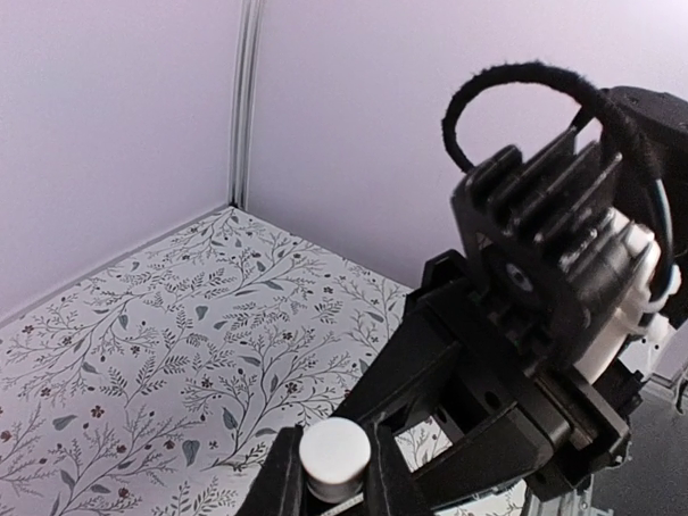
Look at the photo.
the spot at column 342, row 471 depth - 3 inches
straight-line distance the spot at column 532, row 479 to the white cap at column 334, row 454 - 4 inches
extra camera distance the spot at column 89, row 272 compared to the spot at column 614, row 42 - 6 inches
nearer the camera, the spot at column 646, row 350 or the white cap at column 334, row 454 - The white cap at column 334, row 454
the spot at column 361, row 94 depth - 25 inches
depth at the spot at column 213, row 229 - 29 inches
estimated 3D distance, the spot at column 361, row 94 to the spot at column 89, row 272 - 22 inches
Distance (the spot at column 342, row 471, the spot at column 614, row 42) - 24 inches
